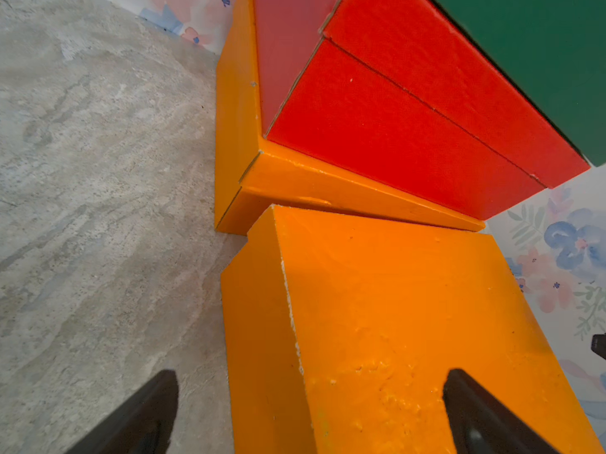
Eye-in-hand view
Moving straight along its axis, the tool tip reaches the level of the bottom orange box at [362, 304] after eighty-one millimetres.
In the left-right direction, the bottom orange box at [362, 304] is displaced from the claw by thirty-two millimetres right.
